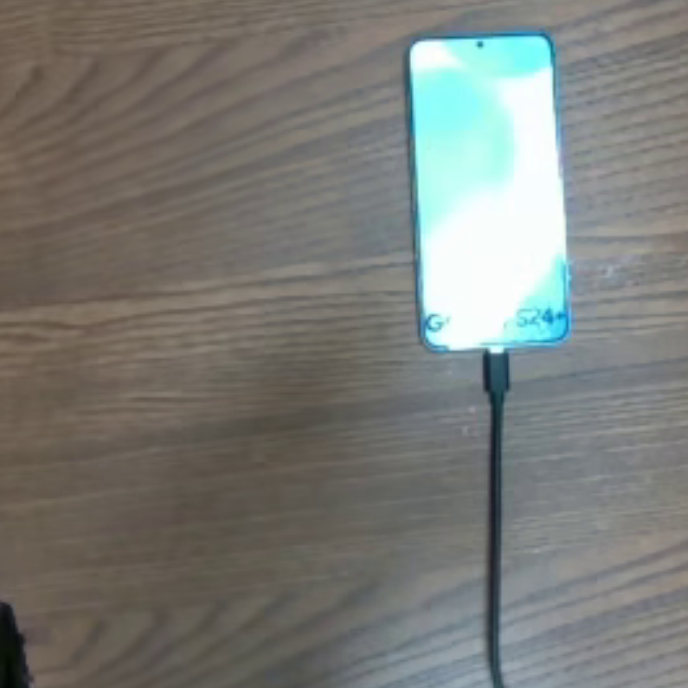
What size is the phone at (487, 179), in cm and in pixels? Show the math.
Actual span ≈ 15.8 cm
Opposite edges: (480, 34), (497, 348)
Span in pixels = sqrt((497 - 480)^2 + (348 - 34)^2) = 314 px
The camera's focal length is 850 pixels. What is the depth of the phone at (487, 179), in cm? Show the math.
Depth = focal length * actual span / span in pixels = 850 * 15.8 / 314 = 42.8 cm
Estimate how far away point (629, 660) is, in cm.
43.9
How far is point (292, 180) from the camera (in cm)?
42.9
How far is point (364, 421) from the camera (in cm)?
43.3
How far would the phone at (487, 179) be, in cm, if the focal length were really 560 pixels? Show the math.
Depth = focal length * actual span / span in pixels = 560 * 15.8 / 314 = 28.2 cm
